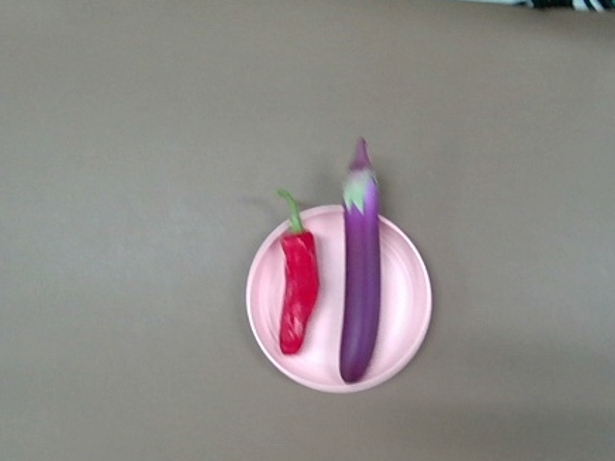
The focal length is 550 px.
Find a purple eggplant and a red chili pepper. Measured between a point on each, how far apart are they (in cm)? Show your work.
Purple eggplant: pixel (362, 191), depth ≈ 54.8 cm
Red chili pepper: pixel (303, 277), depth ≈ 57.5 cm
Offset across the image ≈ 10.4 cm
Depth offset = 57.5 - 54.8 = 2.7 cm
Total distance = √(offset across the image² + depth offset²) = √(10.4² + 2.7²) = 10.7 cm
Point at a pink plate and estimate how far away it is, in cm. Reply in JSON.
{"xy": [406, 299], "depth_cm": 60.6}
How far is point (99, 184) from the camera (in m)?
0.62
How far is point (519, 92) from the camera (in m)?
0.61
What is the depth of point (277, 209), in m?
0.62
